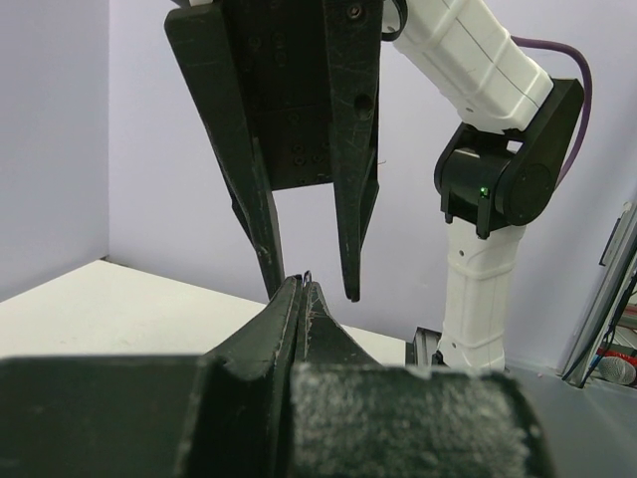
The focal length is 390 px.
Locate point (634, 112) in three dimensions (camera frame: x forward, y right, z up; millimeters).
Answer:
(630, 518, 214)

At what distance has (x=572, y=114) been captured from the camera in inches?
12.79

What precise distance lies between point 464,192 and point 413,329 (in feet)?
1.648

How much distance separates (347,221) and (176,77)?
75.3cm

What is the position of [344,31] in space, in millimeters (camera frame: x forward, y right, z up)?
(144, 11, 79)

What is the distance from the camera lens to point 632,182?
0.658 m

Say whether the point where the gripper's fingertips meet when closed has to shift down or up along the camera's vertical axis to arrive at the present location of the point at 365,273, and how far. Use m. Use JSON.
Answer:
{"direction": "down", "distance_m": 0.044}

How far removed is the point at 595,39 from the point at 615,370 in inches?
23.68

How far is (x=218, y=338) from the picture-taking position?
684mm

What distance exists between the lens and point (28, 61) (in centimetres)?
63.6

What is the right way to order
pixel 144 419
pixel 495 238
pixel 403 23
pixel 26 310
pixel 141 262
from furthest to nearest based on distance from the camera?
pixel 141 262 → pixel 26 310 → pixel 495 238 → pixel 403 23 → pixel 144 419

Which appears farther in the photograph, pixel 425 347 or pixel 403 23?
pixel 425 347

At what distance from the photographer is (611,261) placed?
0.685 metres

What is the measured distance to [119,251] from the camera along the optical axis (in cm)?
92.4

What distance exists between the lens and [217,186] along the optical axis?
2.705ft

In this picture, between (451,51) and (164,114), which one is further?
(164,114)

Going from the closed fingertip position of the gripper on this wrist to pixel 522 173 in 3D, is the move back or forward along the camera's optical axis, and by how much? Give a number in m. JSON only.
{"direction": "forward", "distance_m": 0.180}

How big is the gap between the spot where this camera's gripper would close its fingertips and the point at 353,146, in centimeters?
6.1

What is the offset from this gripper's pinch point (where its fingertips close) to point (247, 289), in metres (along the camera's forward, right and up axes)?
(0.726, -0.149, -0.085)

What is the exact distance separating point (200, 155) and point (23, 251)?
1.216ft

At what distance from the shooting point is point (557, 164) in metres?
0.341

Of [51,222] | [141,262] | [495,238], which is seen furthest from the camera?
[141,262]

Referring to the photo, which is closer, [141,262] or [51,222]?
[51,222]

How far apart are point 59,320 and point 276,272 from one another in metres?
0.648

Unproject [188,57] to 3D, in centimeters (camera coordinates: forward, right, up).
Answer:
(14.5, -4.8, 7.0)

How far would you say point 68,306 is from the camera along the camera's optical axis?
69.5 cm

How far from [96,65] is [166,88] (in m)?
0.141
